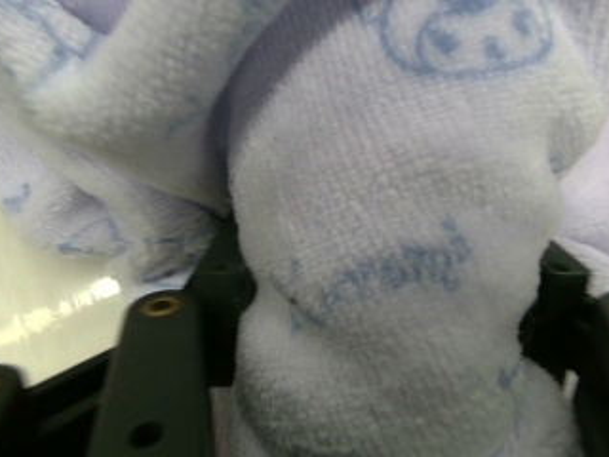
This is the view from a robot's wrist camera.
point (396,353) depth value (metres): 0.06
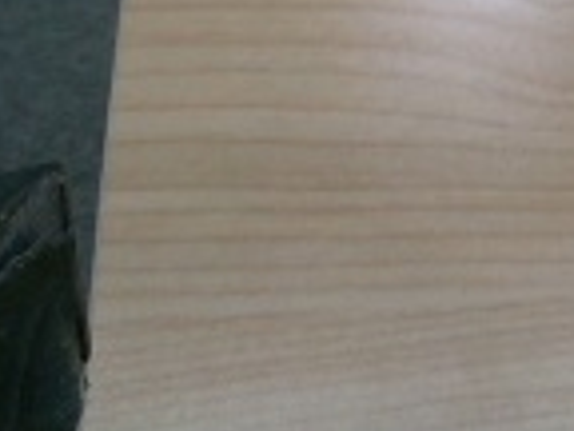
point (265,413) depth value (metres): 0.13
